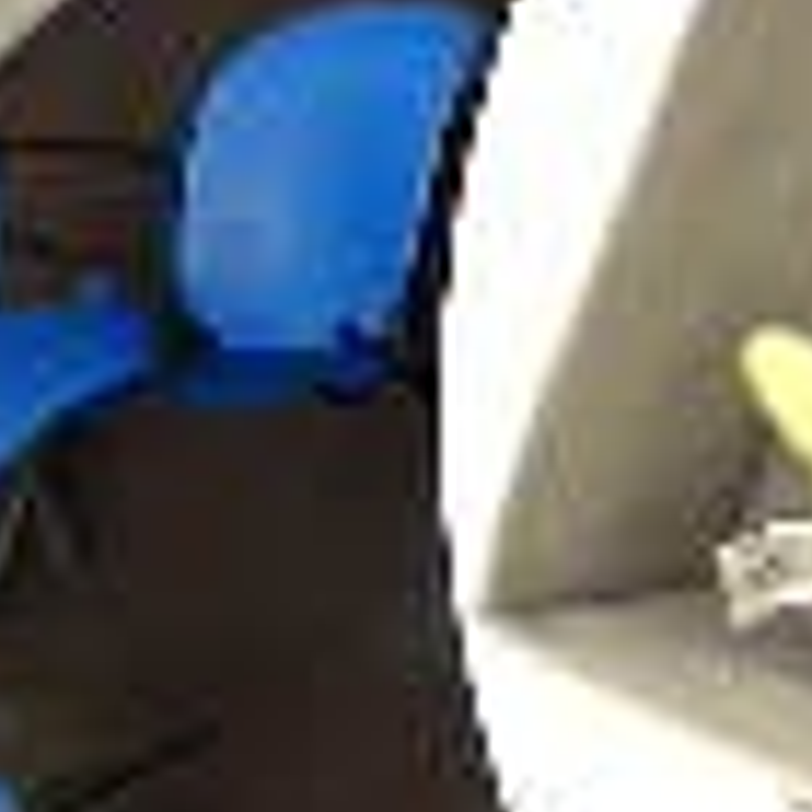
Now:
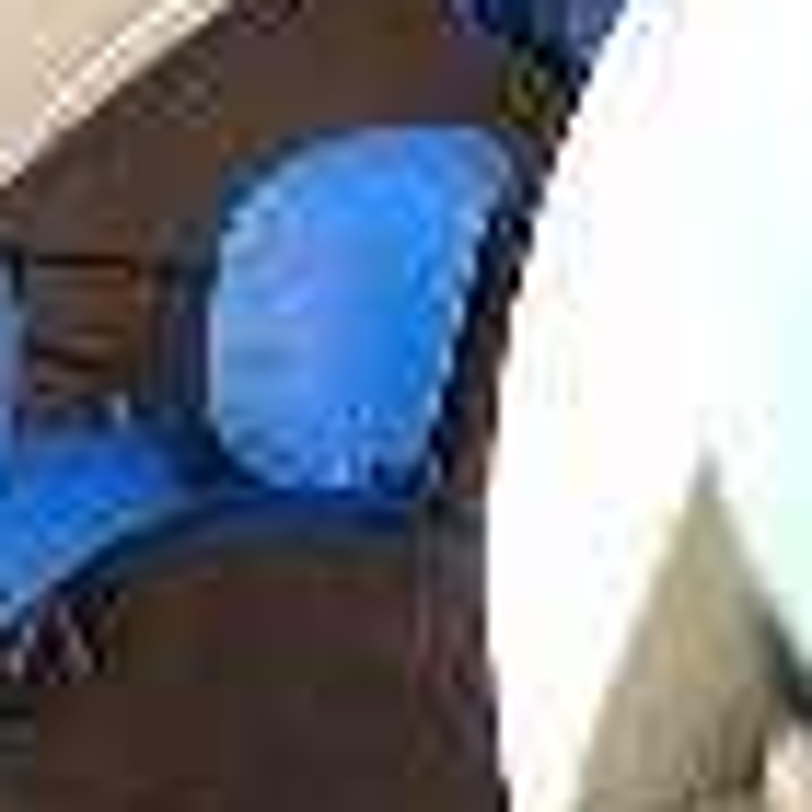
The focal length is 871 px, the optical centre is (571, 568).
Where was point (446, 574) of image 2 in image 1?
[412, 432]
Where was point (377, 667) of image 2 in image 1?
[354, 546]
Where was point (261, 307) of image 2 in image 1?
[236, 180]
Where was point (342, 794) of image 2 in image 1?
[320, 673]
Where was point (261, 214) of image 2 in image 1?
[237, 89]
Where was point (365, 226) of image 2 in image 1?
[339, 96]
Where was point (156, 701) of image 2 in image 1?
[137, 587]
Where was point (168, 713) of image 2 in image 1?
[149, 598]
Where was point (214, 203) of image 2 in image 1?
[191, 81]
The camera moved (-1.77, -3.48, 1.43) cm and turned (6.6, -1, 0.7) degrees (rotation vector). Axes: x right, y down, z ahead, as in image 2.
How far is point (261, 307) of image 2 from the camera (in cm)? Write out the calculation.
Match in image 1: (236, 180)
Lens distortion: too large to triangulate
Depth ≈ 106.5 cm
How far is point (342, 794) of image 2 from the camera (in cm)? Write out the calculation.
Match in image 1: (320, 673)
Lens distortion: too large to triangulate
Depth ≈ 163.1 cm
